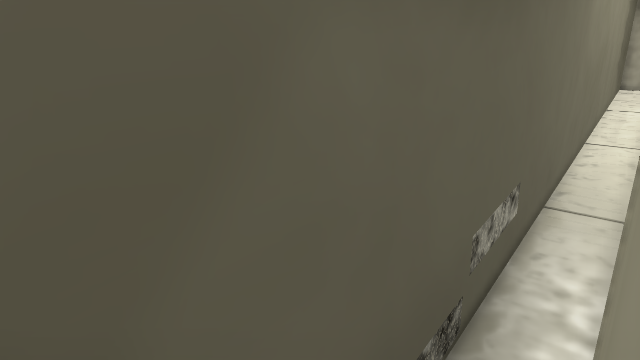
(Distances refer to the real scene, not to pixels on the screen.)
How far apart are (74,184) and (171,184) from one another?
3.7cm

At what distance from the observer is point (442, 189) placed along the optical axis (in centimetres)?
41.1

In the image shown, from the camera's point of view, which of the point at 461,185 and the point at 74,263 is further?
the point at 461,185

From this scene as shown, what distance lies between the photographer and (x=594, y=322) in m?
0.58

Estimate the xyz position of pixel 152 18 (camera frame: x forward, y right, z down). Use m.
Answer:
(0.149, -0.062, -0.059)

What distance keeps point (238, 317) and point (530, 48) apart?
566 millimetres

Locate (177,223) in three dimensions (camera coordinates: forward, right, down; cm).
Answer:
(17.4, -6.1, 1.9)

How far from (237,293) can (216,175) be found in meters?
0.07

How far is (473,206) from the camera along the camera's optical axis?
504mm

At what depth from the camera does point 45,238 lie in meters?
0.14

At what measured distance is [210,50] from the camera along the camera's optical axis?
0.561 ft

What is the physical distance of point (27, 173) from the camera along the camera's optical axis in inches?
5.02

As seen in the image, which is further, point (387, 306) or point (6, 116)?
point (387, 306)

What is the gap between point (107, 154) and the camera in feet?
0.48

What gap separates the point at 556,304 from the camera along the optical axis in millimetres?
618

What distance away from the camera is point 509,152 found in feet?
1.95

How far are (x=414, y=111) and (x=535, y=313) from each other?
444mm

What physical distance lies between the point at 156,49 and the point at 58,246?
0.08 metres

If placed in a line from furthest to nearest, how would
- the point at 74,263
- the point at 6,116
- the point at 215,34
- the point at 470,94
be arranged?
the point at 470,94 → the point at 215,34 → the point at 74,263 → the point at 6,116

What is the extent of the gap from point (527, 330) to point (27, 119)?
630 millimetres

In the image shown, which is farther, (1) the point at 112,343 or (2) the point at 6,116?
(1) the point at 112,343

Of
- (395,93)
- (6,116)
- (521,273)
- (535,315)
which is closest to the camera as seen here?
(6,116)

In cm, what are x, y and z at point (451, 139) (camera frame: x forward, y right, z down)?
(40.5, 13.1, -4.0)
